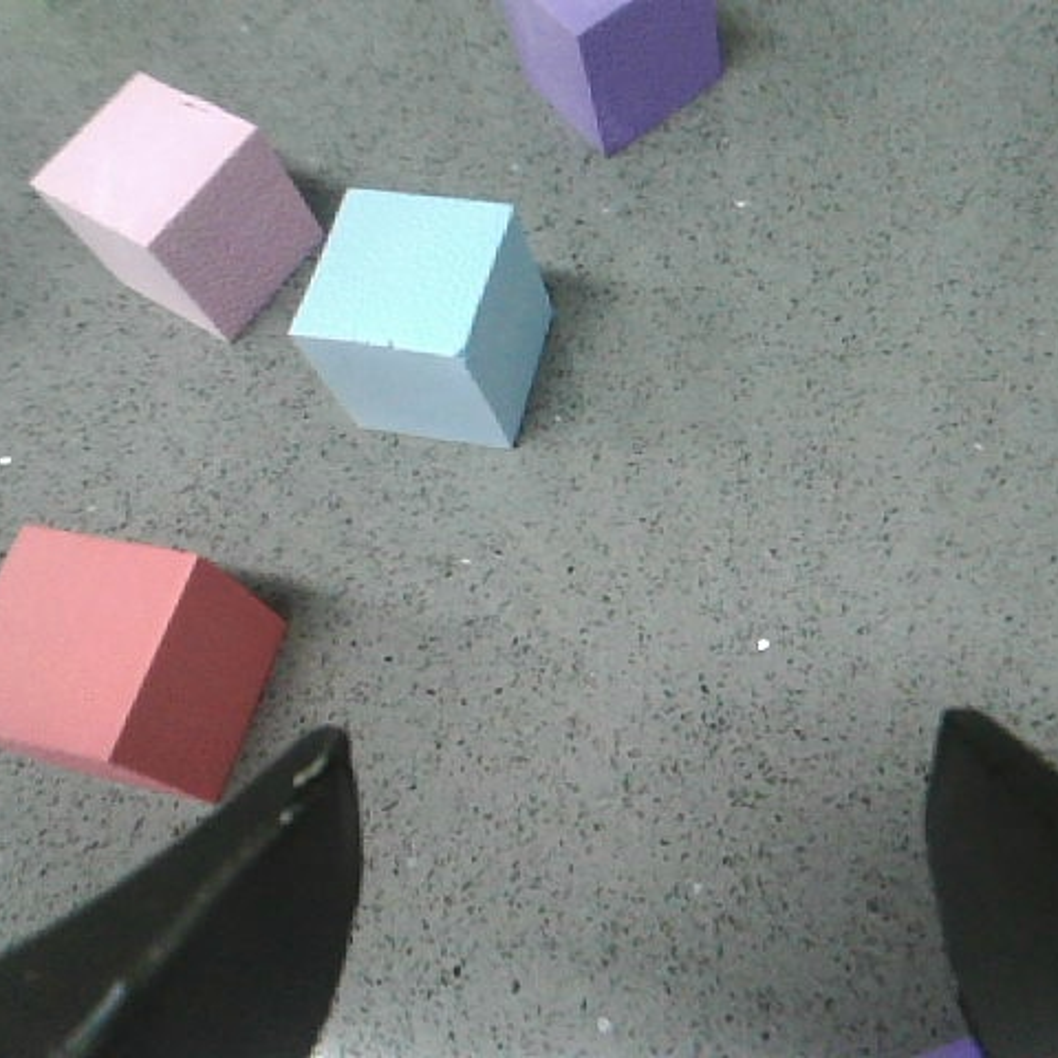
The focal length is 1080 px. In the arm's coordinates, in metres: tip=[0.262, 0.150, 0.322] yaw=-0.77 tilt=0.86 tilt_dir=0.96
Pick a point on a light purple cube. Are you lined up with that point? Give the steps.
Light purple cube: pixel (618, 65)
Where the gripper would land if lowered straight down: (807, 969)
Error right in the image ≈ -0.041 m
Error up in the image ≈ 0.306 m
Image right, in the arm's axes = (cos(yaw), sin(yaw)) = (cos(-0.77), sin(-0.77)) = (0.718, -0.696)
Image up, in the arm's axes = (-sin(yaw), cos(yaw)) = (0.696, 0.718)
Move = error right * image right + error up * image up = -0.041 * (0.718, -0.696) + 0.306 * (0.696, 0.718) = (0.184, 0.248) m
Target = tip + move = (0.262, 0.150) + (0.184, 0.248) = (0.446, 0.398) m
Distance to move = sqrt(0.184^2 + 0.248^2) = 0.309 m
Lined up (within 0.02 m)? 0.309 >= 0.02, so no
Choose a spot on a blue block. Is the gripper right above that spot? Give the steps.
Blue block: pixel (422, 318)
Where the gripper would land if lowered straight down: (807, 969)
Error right in the image ≈ -0.098 m
Error up in the image ≈ 0.183 m
Image right, in the arm's axes = (cos(yaw), sin(yaw)) = (cos(-0.77), sin(-0.77)) = (0.718, -0.696)
Image up, in the arm's axes = (-sin(yaw), cos(yaw)) = (0.696, 0.718)
Move = error right * image right + error up * image up = -0.098 * (0.718, -0.696) + 0.183 * (0.696, 0.718) = (0.057, 0.200) m
Target = tip + move = (0.262, 0.150) + (0.057, 0.200) = (0.319, 0.350) m
Distance to move = sqrt(0.057^2 + 0.200^2) = 0.208 m
Lined up (within 0.02 m)? 0.208 >= 0.02, so no
